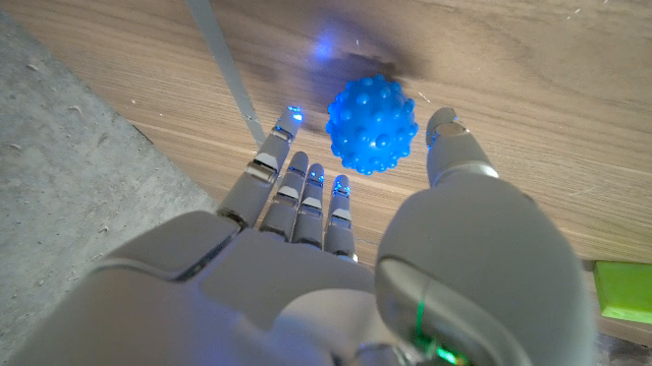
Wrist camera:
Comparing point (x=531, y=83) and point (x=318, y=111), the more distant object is point (x=318, y=111).
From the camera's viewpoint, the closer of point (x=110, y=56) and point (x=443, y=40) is point (x=443, y=40).
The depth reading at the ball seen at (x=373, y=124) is 12.9 centimeters.
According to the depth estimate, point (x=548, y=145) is 17.0 centimeters from the camera.
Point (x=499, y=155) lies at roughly 18.9 centimeters from the camera.
